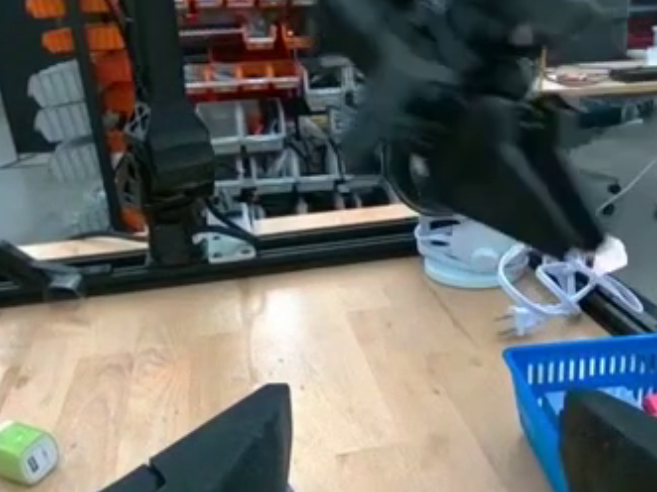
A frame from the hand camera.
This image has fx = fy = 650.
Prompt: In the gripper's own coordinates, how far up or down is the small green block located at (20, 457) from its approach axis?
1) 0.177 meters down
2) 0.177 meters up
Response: 1

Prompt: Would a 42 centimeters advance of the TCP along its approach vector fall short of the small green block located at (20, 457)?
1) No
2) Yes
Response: 1

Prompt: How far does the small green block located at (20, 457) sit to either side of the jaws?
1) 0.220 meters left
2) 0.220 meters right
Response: 1

